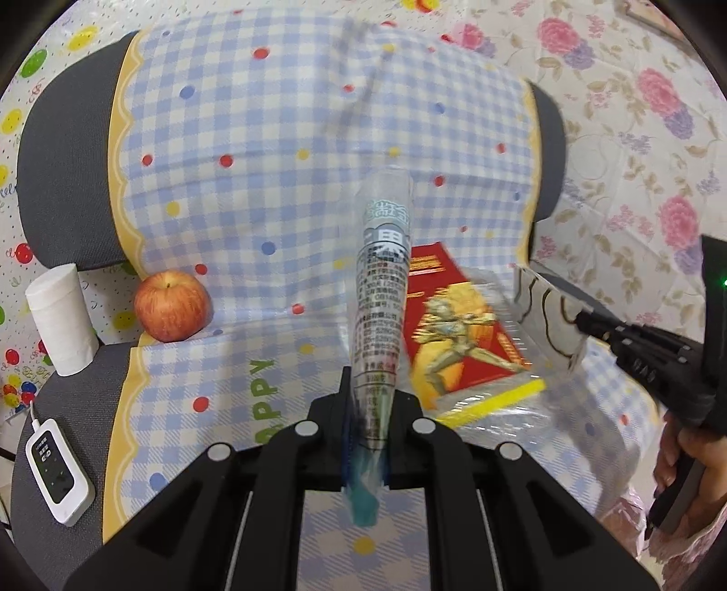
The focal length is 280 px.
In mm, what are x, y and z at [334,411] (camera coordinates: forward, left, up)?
(88, 9, -35)

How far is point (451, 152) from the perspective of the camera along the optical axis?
0.301 meters

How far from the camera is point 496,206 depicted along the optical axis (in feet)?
1.211

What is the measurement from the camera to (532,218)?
15.93 inches

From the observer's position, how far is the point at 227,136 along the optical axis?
0.195 m

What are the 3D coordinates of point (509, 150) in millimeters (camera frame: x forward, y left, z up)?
(327, -219, 233)

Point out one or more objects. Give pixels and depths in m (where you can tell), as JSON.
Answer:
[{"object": "apple", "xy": [171, 306], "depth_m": 0.223}, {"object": "white wrapper", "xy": [545, 313], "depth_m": 0.233}, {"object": "blue checked cloth", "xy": [273, 182], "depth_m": 0.231}, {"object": "grey chair", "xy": [64, 182]}, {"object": "white controller", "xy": [57, 471]}, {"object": "clear plastic wrapper", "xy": [382, 291]}]

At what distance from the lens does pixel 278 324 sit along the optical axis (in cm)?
27.6

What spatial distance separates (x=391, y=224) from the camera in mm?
104

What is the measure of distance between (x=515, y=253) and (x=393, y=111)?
0.315m

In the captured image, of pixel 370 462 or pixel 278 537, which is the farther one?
pixel 370 462

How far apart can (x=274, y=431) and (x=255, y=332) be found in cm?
11.3

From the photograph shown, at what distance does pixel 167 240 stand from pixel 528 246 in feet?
1.818

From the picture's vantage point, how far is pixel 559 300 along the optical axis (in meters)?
0.213

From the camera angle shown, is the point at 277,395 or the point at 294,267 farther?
the point at 294,267

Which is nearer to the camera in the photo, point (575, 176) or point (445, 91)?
point (445, 91)

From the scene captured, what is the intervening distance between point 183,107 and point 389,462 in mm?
300

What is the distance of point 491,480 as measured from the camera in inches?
2.45
